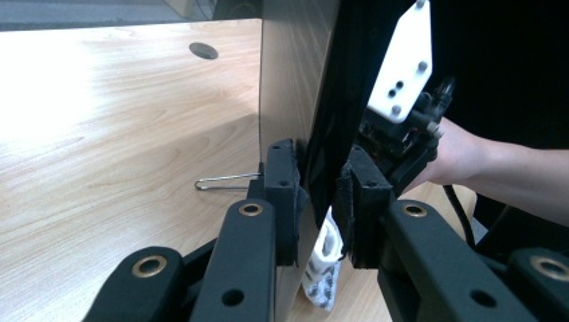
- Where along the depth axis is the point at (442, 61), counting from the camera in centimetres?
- The point at (442, 61) sits about 56.8 cm away.
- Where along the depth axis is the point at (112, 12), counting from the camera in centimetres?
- The point at (112, 12) sits about 159.6 cm away.
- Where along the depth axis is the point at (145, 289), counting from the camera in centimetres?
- The point at (145, 289) sits about 5.3 cm away.
